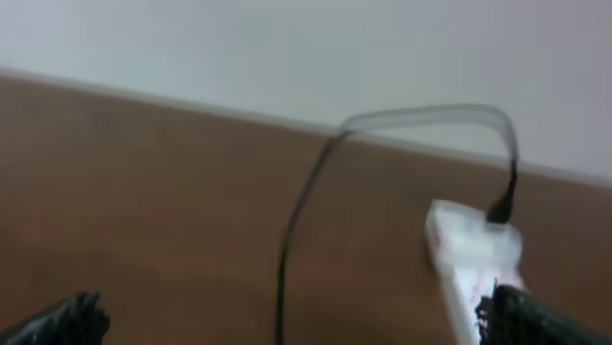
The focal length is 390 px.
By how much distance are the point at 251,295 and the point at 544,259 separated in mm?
299

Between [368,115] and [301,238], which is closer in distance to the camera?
[301,238]

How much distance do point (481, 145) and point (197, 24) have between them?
46.5cm

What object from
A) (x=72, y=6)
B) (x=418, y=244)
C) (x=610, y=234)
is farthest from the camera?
(x=72, y=6)

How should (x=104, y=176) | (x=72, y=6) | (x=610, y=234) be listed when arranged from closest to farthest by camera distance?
(x=104, y=176)
(x=610, y=234)
(x=72, y=6)

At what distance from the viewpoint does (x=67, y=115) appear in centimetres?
54.2

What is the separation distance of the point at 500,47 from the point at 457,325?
404 mm

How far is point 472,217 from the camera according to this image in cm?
34.5

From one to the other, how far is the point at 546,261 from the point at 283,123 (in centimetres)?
38.6

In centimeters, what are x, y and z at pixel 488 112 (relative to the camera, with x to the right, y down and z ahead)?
(26.9, -8.9, 59.1)

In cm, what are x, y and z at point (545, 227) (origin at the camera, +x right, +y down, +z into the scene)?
(27.3, 6.2, 45.3)

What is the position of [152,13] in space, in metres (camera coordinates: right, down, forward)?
(-0.225, -0.231, 0.558)

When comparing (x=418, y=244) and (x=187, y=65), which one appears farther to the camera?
(x=187, y=65)

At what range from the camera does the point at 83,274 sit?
29.9 cm

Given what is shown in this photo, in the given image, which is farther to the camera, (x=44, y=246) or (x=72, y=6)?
(x=72, y=6)

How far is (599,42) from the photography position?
0.535 m

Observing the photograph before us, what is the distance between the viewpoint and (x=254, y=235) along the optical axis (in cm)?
37.1

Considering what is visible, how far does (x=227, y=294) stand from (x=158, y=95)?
42.1 cm

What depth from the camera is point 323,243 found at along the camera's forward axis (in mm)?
374

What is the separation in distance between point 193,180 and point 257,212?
3.67 inches

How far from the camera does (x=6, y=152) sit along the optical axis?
0.438 meters

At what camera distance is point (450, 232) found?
0.333 metres

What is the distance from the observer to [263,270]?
1.092 feet
